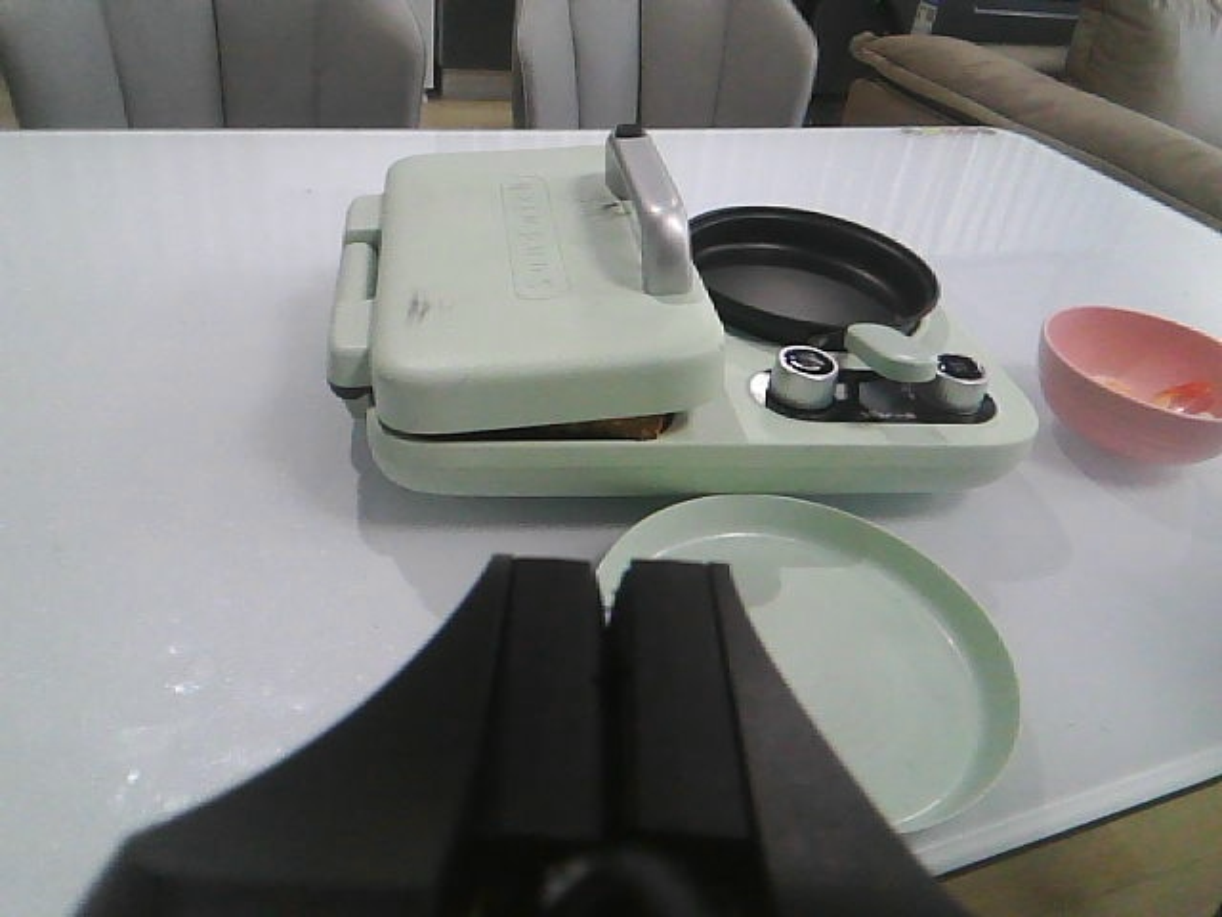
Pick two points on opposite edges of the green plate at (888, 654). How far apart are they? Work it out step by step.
Physical size ~ 17.4 cm
Edge pixels: (672, 507), (1003, 763)
Apparent size = sqrt((1003 - 672)**2 + (763 - 507)**2) = 418 px
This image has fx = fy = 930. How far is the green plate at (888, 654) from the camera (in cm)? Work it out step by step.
Depth = focal length * physical size / apparent size = 930 * 17.4 / 418 = 38.7 cm
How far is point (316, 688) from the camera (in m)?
0.38
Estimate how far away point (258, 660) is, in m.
0.38
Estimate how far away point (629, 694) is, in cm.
8.9
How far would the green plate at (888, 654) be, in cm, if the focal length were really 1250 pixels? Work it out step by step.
Depth = focal length * physical size / apparent size = 1250 * 17.4 / 418 = 52.0 cm
